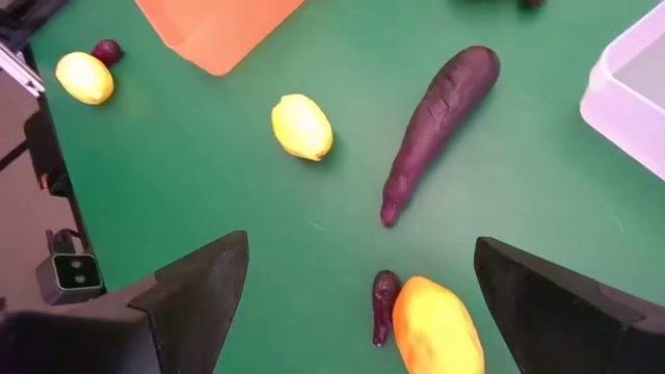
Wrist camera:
Can you confirm whether the yellow lemon-like fruit located at 301,124 is narrower than 5 centimetres? Answer: Nope
Hey, quick question: would the eggplant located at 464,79 be narrow enough for the gripper if the fingers open to 1 centimetre? Answer: Nope
To get the eggplant over to the yellow lemon-like fruit located at 301,124, would it have to go right or left in the image? Answer: left
